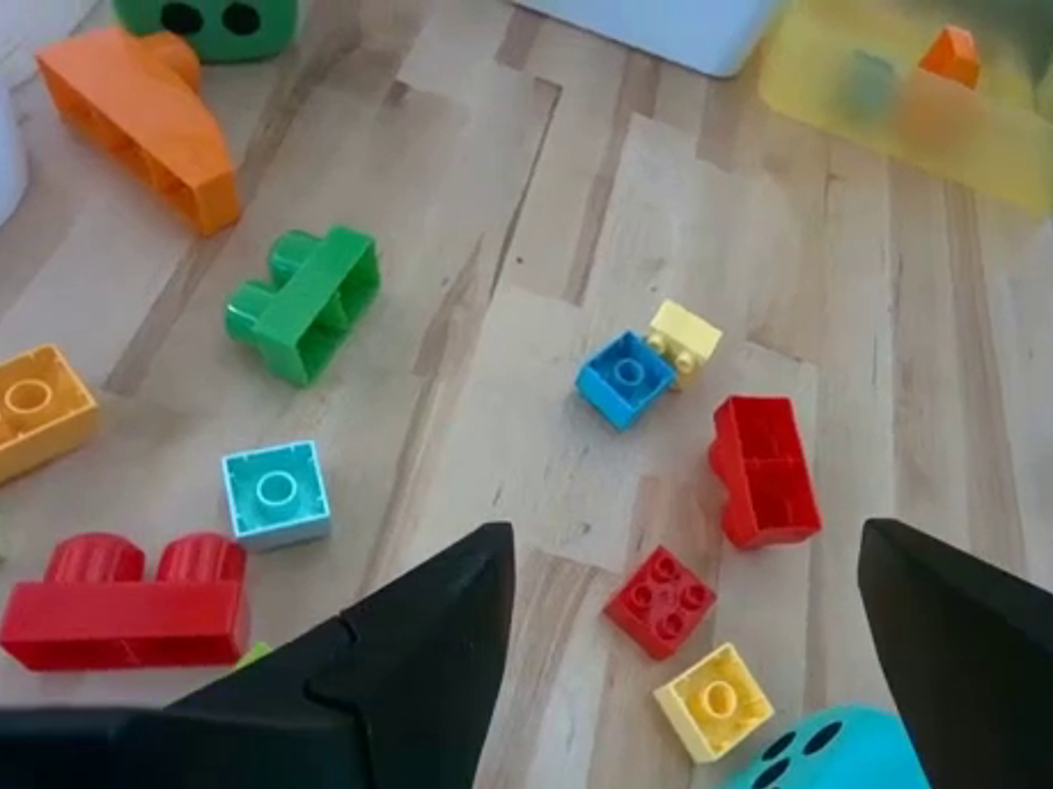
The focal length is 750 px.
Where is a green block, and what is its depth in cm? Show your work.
Pixel: (292, 313)
Endpoints: (260, 352), (359, 232)
Apparent size = sqrt((359 - 260)^2 + (352 - 232)^2) = 156 px
Actual size ≈ 6.6 cm
Distance = focal length * actual size / apparent size = 750 * 6.6 / 156 = 31.7 cm
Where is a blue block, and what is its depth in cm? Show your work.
Pixel: (629, 375)
Endpoints: (595, 406), (650, 351)
Apparent size = sqrt((650 - 595)^2 + (406 - 351)^2) = 78 px
Actual size ≈ 3.7 cm
Distance = focal length * actual size / apparent size = 750 * 3.7 / 78 = 35.6 cm
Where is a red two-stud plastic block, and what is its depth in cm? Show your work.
Pixel: (95, 620)
Endpoints: (119, 534), (124, 665)
Apparent size = sqrt((124 - 119)^2 + (665 - 534)^2) = 131 px
Actual size ≈ 4.3 cm
Distance = focal length * actual size / apparent size = 750 * 4.3 / 131 = 24.6 cm
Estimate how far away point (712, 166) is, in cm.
45.1
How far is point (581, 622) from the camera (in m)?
0.302
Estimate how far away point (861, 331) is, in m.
0.424
